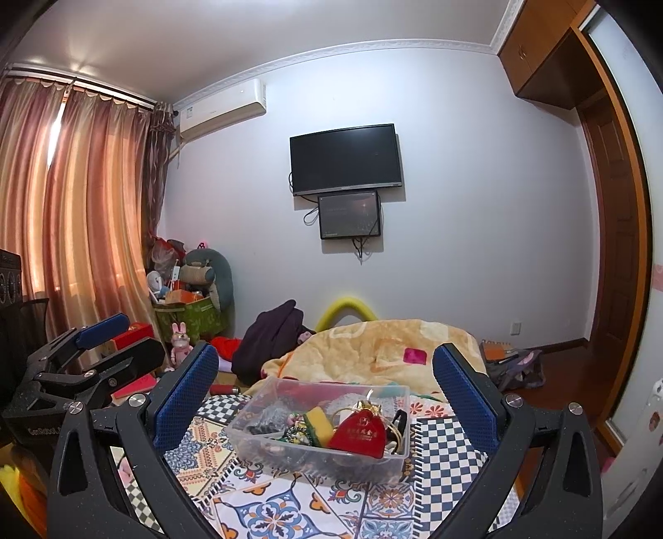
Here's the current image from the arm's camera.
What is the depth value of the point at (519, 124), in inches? Roughly 48.3 inches.
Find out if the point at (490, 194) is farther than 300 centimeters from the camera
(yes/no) No.
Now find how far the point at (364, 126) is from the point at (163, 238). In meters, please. Roughly 1.965 meters.
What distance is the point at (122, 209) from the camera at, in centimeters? Roughly 143.0 centimeters.
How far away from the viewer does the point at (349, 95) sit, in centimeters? Roughly 151.0 centimeters.
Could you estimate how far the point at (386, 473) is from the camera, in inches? Roughly 9.9 inches.
